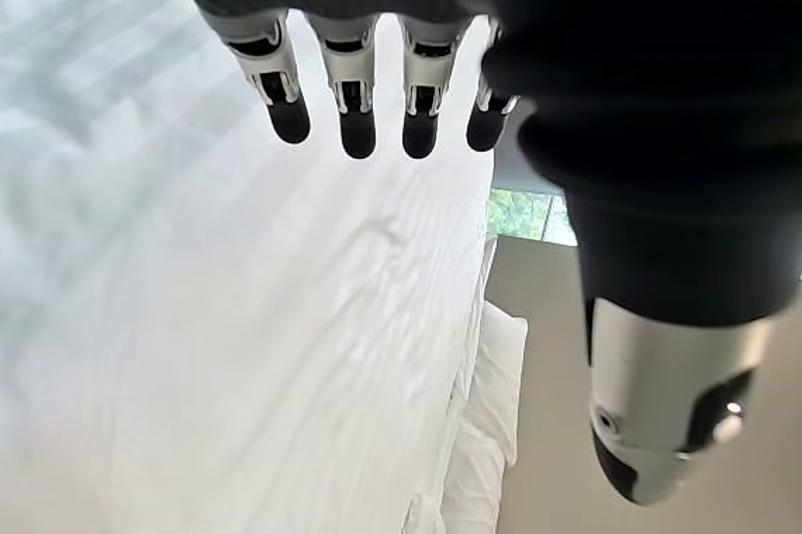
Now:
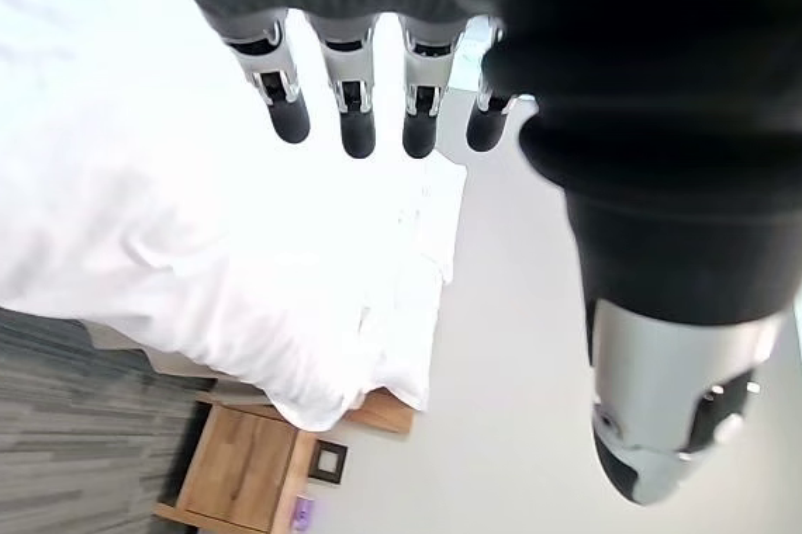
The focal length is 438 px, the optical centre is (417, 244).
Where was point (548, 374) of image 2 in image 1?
out of view
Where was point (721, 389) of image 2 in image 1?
on the gripper
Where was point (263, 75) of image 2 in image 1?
on the gripper
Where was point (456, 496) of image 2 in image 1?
out of view
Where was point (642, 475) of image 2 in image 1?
on the gripper
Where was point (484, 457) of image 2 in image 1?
out of view
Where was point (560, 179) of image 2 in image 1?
on the gripper
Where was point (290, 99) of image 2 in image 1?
on the gripper
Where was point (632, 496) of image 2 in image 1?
on the gripper
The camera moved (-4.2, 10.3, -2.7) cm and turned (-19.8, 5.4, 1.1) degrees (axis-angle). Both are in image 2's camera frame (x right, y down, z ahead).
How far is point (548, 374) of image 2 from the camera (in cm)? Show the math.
In image 1: out of view, so can't triangulate
Estimated depth ≈ 162.5 cm
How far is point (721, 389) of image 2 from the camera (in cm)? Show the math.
In image 1: it moves with the camera, so can't triangulate
Estimated depth ≈ 7.2 cm
